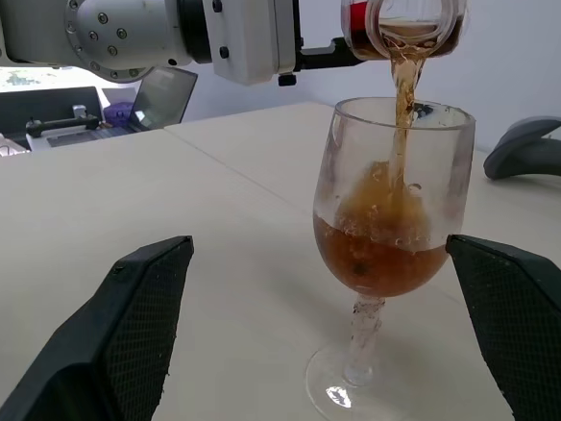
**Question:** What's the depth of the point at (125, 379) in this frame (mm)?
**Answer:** 63 millimetres.

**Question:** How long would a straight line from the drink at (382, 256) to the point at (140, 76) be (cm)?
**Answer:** 18.3 centimetres.

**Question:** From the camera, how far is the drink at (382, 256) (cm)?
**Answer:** 15.5 centimetres.

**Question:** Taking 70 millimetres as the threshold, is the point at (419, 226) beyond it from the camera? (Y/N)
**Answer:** Y.

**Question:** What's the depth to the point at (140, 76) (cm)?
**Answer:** 23.6 centimetres.

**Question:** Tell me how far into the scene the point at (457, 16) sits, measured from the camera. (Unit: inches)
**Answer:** 5.4 inches.

